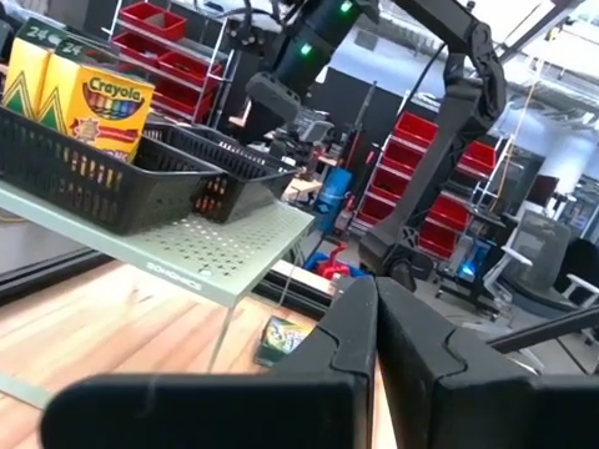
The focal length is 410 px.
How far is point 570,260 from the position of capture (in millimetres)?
3180

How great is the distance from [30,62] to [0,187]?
0.09 metres

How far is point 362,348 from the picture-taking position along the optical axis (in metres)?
0.07

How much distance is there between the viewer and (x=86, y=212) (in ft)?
0.97

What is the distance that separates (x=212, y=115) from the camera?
4.48 meters

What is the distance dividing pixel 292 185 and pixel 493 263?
2319 millimetres

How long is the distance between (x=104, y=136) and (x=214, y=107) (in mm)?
4387

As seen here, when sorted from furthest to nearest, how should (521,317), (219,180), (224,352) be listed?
(521,317)
(224,352)
(219,180)

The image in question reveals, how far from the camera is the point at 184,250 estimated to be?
315mm

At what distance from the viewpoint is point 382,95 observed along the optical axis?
3823mm

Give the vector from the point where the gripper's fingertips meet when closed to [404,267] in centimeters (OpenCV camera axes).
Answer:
(13.3, 4.2, 46.6)

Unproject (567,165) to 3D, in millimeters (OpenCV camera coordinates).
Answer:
(2762, -614, 3901)

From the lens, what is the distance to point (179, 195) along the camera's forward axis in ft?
1.09

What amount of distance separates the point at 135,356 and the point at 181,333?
0.07 meters

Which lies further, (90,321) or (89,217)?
(90,321)

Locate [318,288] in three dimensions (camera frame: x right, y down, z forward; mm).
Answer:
(35, 111, 695)

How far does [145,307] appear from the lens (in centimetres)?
49.8

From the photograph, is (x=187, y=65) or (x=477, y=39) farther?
(x=187, y=65)

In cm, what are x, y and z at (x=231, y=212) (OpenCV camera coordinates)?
(-6.4, -1.1, 39.6)

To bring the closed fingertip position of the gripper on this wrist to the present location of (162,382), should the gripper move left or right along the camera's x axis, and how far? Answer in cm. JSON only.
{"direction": "left", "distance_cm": 3.3}

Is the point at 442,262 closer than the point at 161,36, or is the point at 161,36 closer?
the point at 442,262

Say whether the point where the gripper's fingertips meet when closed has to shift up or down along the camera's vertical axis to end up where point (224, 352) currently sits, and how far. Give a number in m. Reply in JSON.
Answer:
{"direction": "down", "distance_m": 0.126}

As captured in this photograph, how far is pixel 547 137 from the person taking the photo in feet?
12.86

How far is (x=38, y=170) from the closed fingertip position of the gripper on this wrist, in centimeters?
27.8

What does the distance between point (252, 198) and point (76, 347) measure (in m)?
0.22

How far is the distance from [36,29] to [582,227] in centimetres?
461.8

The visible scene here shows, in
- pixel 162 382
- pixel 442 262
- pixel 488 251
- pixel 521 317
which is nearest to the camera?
pixel 162 382
